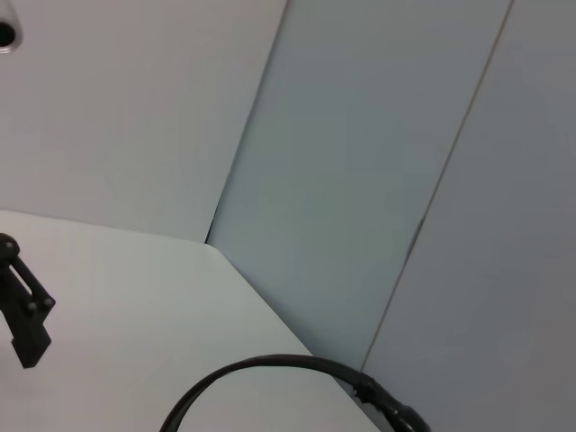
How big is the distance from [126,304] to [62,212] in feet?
0.80

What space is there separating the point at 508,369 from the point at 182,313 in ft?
1.15

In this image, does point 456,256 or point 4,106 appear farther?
point 4,106

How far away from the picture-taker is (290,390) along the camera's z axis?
1.807 feet

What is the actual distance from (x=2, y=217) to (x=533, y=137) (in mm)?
624

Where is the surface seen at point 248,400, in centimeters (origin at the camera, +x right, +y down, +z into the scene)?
(-4.2, 16.9, 50.7)

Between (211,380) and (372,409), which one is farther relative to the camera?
(372,409)

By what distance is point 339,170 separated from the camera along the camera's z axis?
0.68 meters

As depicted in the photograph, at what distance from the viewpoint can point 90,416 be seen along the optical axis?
408mm

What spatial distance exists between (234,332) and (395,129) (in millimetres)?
295

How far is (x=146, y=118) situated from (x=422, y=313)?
0.47 m

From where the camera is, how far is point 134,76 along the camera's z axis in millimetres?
745

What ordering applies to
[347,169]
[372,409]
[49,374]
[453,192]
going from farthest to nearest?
[347,169], [372,409], [453,192], [49,374]

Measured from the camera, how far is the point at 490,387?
18.85 inches

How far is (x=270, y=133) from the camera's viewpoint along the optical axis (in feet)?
2.66

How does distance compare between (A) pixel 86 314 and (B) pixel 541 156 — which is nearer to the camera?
(B) pixel 541 156

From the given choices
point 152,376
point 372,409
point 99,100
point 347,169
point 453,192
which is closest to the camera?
point 152,376

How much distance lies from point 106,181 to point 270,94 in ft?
0.89

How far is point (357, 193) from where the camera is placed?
0.65 m

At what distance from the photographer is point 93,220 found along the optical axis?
0.80 meters

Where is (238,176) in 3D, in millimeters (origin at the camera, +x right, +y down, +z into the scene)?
(-90, -65, 869)

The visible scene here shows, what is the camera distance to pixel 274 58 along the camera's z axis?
828 mm

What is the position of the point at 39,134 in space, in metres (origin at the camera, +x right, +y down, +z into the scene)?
(-0.331, -0.107, 0.714)
